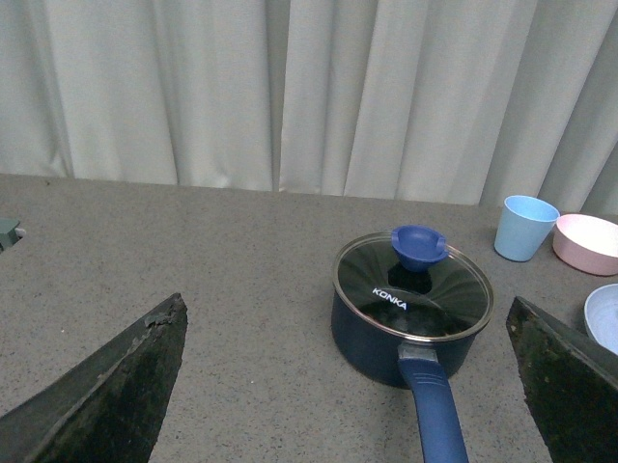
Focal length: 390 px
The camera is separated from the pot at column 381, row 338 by 35.9 cm.
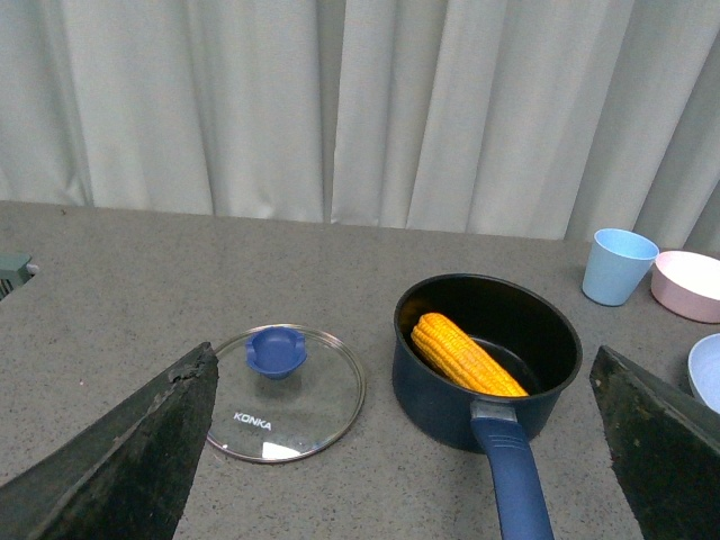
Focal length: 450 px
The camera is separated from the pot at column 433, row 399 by 37.6 cm.
